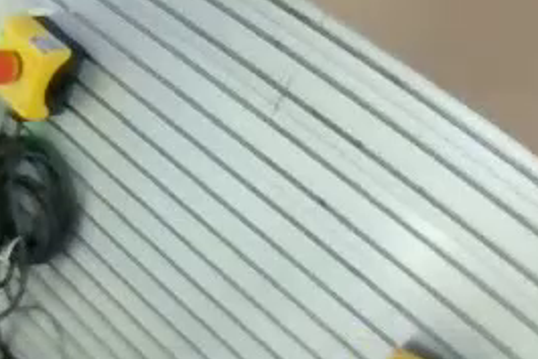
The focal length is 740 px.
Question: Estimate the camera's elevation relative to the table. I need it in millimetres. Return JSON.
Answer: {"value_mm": 517}

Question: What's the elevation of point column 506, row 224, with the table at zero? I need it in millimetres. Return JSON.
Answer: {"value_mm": 0}

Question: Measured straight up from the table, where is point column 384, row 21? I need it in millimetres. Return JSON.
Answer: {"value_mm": 137}

